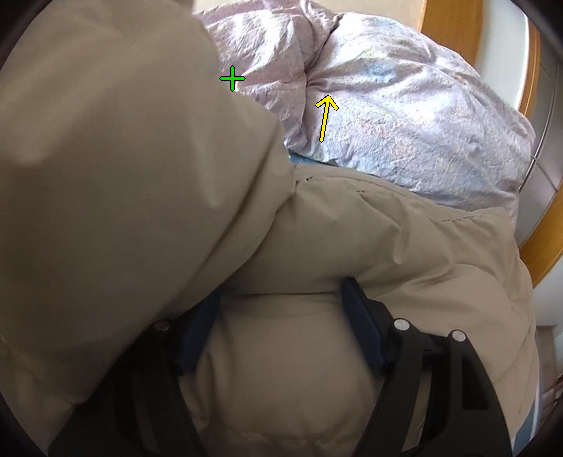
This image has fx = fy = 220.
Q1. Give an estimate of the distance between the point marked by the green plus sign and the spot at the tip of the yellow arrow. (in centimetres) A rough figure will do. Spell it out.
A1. Seventeen centimetres.

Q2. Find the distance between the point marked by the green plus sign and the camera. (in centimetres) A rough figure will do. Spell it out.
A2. Thirty centimetres.

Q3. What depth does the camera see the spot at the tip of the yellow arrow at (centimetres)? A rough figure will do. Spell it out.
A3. Thirty-two centimetres.

